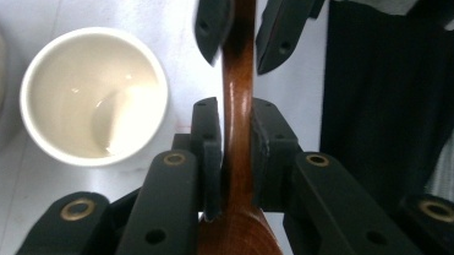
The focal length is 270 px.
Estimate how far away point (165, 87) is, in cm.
11.7
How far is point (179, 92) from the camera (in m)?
0.187
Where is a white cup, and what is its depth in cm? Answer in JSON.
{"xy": [94, 95], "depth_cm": 16.4}
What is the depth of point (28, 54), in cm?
18.4
